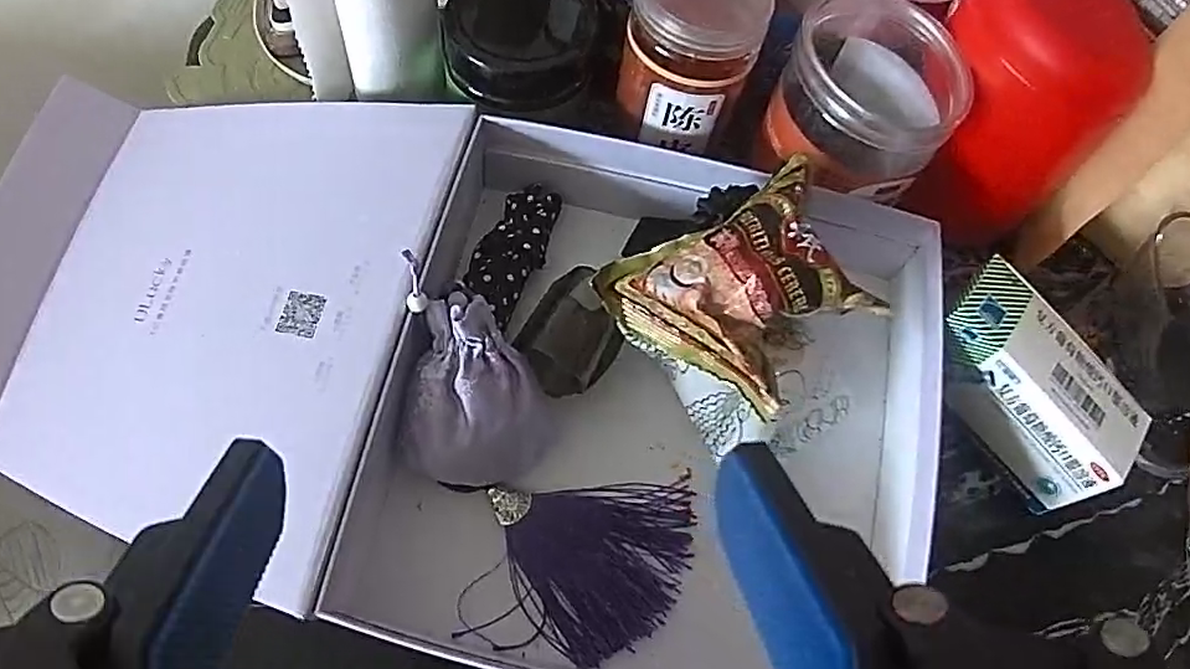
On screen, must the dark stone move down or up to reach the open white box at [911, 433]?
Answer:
down
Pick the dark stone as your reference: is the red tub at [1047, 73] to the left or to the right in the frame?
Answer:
right
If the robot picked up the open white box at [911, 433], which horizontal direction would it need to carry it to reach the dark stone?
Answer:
left
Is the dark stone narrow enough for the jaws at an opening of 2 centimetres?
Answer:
nope
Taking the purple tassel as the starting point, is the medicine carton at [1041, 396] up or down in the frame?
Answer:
up
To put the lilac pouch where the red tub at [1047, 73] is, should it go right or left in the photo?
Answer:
right
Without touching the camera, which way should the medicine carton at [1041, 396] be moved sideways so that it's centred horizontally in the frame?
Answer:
left
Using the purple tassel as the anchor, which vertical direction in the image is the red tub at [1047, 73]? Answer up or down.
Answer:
up
